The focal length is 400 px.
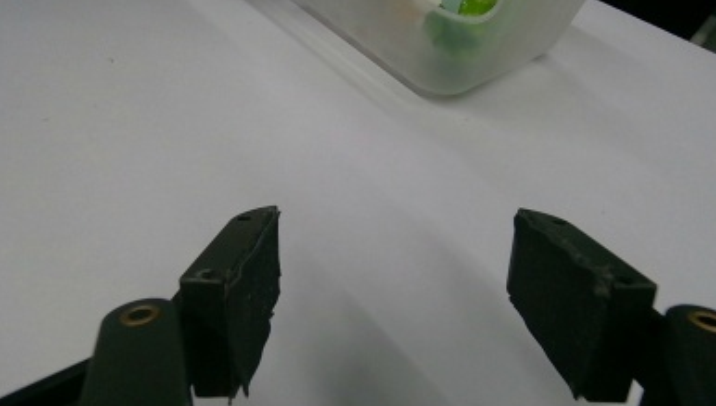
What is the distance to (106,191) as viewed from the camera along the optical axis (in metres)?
0.16

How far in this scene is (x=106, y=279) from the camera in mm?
136

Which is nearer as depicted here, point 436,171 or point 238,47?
point 436,171

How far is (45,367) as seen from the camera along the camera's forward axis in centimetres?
11.6

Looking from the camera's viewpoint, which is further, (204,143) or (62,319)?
(204,143)

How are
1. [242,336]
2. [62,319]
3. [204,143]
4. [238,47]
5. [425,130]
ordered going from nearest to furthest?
[242,336] → [62,319] → [204,143] → [425,130] → [238,47]

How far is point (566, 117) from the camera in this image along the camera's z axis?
234 mm

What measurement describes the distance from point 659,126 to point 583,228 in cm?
11.8

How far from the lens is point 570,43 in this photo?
297mm

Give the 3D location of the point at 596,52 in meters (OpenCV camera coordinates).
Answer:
(0.173, -0.109, 0.292)

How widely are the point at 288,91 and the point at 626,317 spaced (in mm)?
185

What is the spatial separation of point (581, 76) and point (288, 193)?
218 mm

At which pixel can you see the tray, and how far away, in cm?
(446, 45), 19.7 cm

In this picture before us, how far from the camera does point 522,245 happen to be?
3.69 inches

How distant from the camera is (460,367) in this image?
0.435ft

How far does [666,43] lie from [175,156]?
0.38 m

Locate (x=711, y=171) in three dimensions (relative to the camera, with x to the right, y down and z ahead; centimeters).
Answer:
(19.5, -1.7, 22.2)

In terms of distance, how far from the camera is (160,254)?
0.14m
